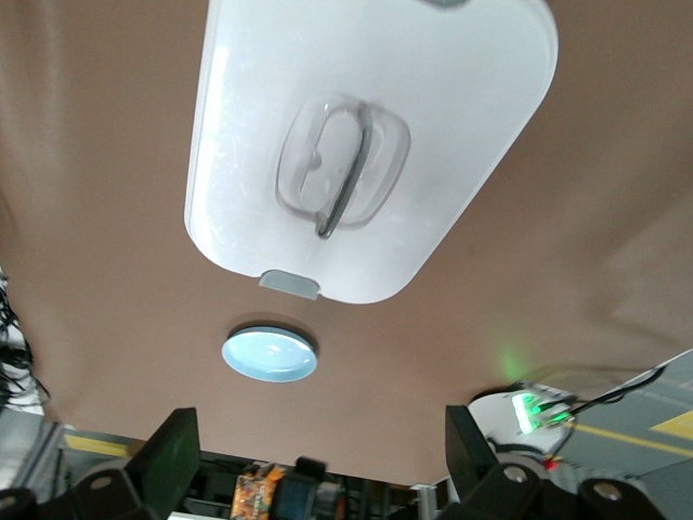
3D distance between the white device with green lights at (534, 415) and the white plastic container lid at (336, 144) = 77.4 cm
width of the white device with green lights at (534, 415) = 12.4 cm
